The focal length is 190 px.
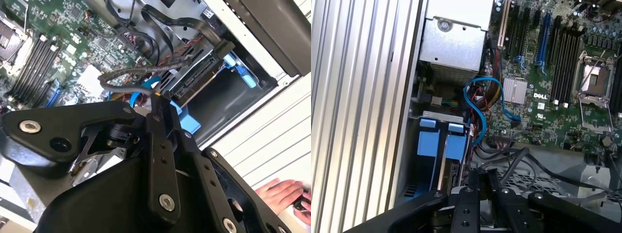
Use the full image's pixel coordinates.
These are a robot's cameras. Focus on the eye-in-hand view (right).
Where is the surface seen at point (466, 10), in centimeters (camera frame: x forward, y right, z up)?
(19.6, 0.1, 11.1)

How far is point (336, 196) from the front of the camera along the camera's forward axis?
0.343 m

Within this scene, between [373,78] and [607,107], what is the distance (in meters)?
0.444

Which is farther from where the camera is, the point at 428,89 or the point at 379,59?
the point at 379,59

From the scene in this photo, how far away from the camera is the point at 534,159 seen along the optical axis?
373 millimetres

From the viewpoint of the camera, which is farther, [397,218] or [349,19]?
[349,19]

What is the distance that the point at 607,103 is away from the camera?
374 millimetres

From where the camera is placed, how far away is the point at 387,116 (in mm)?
350

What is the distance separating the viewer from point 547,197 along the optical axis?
0.100 meters

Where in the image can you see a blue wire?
(480, 115)

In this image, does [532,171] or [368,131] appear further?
[532,171]

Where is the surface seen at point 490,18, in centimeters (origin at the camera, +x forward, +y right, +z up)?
(20.0, 2.5, 10.5)

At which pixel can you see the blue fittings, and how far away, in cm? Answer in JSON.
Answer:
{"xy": [430, 142], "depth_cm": 20.9}

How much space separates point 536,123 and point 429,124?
23.4cm

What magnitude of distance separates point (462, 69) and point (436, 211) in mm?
145

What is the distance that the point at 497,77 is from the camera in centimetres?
27.9

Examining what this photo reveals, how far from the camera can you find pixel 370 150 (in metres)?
0.348

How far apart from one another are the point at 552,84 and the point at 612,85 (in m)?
0.126

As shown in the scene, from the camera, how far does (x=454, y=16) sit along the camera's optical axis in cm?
19.4
